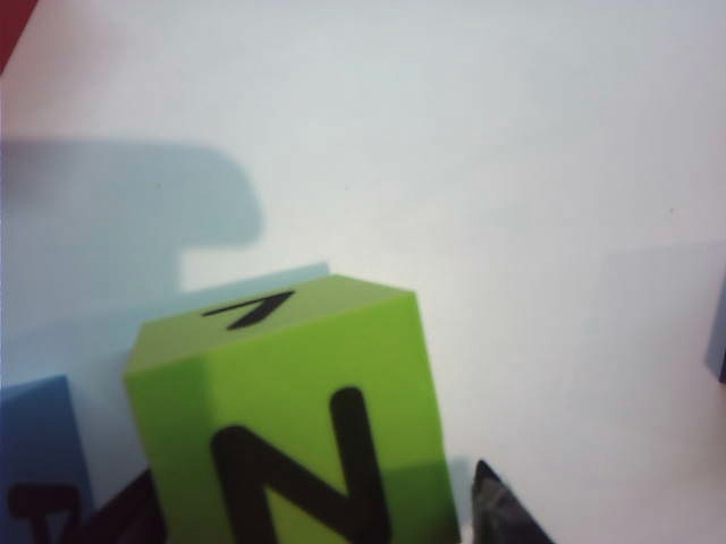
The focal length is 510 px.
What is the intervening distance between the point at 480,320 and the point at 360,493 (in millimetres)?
81

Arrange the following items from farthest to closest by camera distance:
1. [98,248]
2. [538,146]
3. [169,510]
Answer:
1. [538,146]
2. [98,248]
3. [169,510]

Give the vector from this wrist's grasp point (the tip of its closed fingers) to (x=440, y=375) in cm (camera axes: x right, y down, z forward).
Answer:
(2.9, -0.8, 5.5)

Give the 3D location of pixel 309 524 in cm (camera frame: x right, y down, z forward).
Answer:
(-1.0, 3.9, 8.0)

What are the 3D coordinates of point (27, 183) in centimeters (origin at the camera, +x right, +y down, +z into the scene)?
(-8.6, -2.3, 12.9)

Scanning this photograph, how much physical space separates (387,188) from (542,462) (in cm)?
9.4

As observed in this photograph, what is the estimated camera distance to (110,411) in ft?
0.433

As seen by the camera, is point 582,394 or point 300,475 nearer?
point 300,475

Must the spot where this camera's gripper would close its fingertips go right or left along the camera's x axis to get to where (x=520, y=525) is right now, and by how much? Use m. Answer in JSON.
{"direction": "right", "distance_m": 0.032}

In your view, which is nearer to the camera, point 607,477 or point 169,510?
point 169,510

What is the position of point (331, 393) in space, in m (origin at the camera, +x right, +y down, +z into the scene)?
(-0.006, 0.019, 0.080)

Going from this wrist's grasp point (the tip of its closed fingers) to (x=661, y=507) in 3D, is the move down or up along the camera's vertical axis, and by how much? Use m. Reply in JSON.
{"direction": "down", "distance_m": 0.036}

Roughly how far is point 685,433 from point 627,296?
0.049 m

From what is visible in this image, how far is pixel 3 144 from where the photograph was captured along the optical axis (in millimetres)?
128

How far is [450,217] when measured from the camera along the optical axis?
15.1cm

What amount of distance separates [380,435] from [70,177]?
105 millimetres

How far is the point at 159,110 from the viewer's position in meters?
0.136

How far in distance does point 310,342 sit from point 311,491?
2.3cm

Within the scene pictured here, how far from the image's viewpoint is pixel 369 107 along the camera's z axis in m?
0.147

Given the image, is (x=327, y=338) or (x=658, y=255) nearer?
(x=327, y=338)

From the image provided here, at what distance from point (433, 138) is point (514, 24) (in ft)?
0.145

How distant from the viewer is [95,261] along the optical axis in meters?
0.132

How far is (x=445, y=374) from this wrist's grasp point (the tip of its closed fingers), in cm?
6.4

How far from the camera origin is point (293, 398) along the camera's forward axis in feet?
0.258

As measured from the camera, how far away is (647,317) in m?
0.164

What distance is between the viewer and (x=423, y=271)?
0.149 metres

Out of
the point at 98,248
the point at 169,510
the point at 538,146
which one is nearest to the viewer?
the point at 169,510
